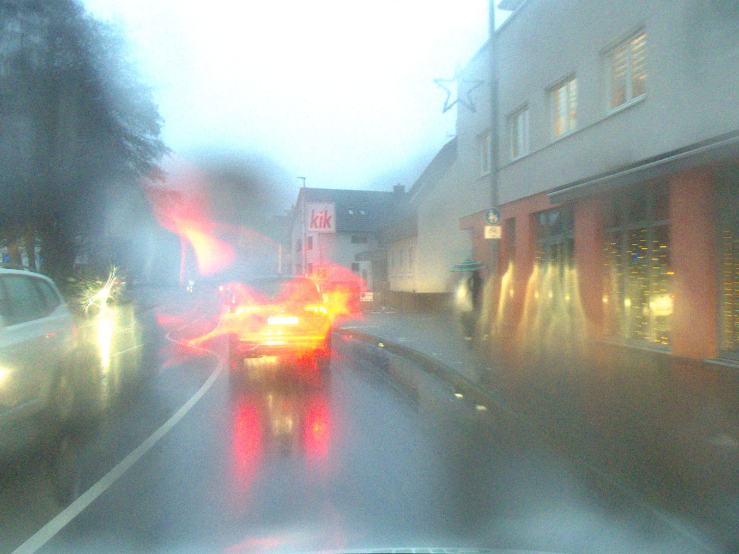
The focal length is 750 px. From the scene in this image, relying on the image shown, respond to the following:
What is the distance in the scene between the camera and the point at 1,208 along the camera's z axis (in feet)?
116

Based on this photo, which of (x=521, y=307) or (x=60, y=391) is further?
(x=521, y=307)

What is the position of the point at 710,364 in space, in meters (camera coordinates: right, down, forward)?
(5.31, 1.30, 11.45)

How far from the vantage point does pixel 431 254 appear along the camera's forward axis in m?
34.9

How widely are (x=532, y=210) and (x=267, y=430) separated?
32.5ft

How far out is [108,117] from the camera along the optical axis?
1537 inches

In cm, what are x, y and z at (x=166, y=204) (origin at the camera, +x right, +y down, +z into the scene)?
(-1165, -396, 4322)

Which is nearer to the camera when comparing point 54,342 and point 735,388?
point 54,342

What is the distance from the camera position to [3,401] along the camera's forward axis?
21.3 ft

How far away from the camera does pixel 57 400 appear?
25.1 feet

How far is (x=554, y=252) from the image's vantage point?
719 inches

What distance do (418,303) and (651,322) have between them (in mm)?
21723

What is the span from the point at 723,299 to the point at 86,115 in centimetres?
3217

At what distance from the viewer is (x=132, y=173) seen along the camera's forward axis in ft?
130

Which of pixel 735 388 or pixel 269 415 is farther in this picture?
pixel 269 415

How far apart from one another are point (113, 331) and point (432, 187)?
663 inches

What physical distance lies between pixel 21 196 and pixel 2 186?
3.41 m

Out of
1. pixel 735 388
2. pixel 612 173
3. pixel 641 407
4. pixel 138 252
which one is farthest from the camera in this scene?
pixel 138 252

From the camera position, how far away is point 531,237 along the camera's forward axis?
19.3 metres

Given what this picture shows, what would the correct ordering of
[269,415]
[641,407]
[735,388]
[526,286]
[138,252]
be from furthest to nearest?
1. [138,252]
2. [526,286]
3. [269,415]
4. [735,388]
5. [641,407]

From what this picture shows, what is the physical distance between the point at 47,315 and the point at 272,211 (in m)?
5.41

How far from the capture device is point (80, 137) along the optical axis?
3405cm

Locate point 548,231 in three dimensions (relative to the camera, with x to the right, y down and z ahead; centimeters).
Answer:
(441, -108, 1831)
